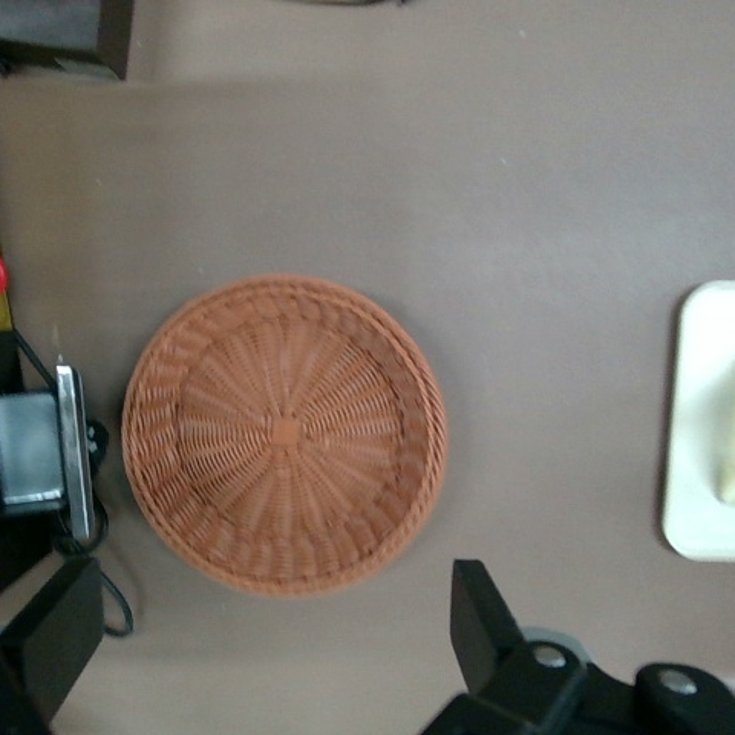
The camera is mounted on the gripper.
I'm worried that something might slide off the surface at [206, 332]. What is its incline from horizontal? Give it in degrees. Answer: 55
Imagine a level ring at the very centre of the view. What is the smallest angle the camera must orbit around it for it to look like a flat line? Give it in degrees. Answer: 84
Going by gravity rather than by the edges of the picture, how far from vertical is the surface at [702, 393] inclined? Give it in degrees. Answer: 90
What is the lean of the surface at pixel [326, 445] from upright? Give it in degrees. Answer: 87
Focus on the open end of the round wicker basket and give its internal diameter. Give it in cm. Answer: 27.4
